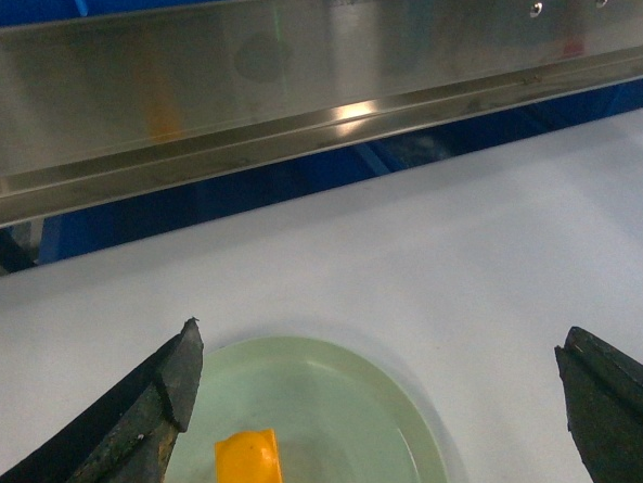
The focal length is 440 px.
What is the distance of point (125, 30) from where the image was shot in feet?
0.680

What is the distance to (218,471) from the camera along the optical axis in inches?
7.60

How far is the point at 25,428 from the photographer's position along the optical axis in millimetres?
260

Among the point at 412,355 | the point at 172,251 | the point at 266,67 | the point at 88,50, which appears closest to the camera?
the point at 88,50

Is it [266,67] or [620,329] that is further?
[620,329]

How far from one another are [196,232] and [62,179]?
0.111m

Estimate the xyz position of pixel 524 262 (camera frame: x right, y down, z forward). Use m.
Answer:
(0.162, 0.016, 0.342)

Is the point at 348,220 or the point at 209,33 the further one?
the point at 348,220

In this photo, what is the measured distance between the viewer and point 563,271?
13.28 inches

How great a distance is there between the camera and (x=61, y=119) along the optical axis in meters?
0.224

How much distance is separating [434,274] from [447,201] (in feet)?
0.264

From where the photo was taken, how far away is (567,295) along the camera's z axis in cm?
32.4

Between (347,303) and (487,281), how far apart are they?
0.361ft

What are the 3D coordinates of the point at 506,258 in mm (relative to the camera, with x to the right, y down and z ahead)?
(148, 14, 343)

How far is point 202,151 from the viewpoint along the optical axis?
27.5 cm

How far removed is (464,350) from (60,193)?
10.71 inches

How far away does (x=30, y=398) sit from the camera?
270 mm

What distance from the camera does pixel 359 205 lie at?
0.375 m

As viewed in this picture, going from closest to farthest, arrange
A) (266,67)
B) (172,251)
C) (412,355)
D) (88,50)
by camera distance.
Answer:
(88,50), (266,67), (412,355), (172,251)

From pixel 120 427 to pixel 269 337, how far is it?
0.204 meters

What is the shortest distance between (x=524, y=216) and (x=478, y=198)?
0.136ft

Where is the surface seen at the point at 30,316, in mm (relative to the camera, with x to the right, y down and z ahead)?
(-199, 51, 305)
